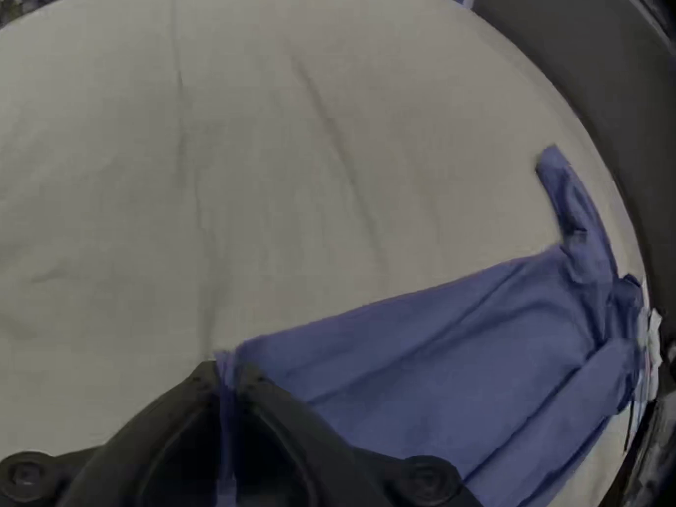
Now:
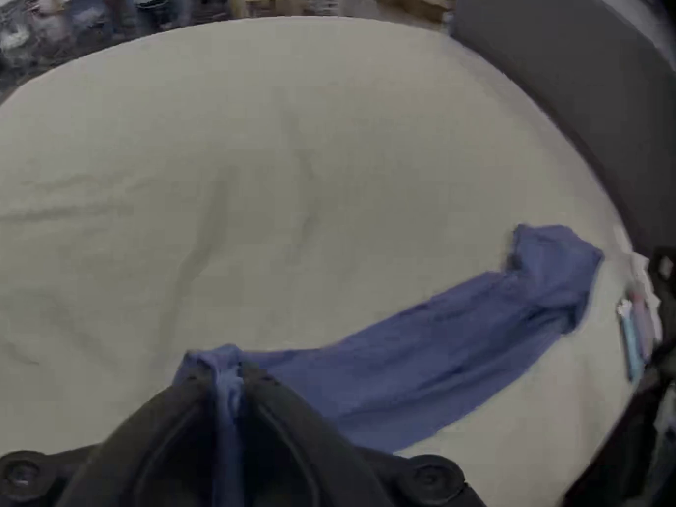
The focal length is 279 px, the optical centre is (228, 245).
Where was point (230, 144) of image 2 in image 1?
[221, 172]
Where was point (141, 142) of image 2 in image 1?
[60, 159]
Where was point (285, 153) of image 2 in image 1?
[331, 200]
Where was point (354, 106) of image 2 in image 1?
[420, 103]
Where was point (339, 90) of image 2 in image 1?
[390, 70]
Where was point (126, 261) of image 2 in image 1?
[51, 436]
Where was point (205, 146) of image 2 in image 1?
[171, 175]
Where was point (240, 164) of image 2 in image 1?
[245, 227]
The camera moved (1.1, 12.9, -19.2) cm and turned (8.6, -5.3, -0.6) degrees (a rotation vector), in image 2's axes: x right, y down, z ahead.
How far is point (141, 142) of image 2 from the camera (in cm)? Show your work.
In image 1: (60, 159)
Lens distortion: too large to triangulate
Estimated depth ~ 44.3 cm
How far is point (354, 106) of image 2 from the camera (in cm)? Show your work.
In image 1: (420, 103)
Lens distortion: too large to triangulate
Estimated depth ~ 43.3 cm
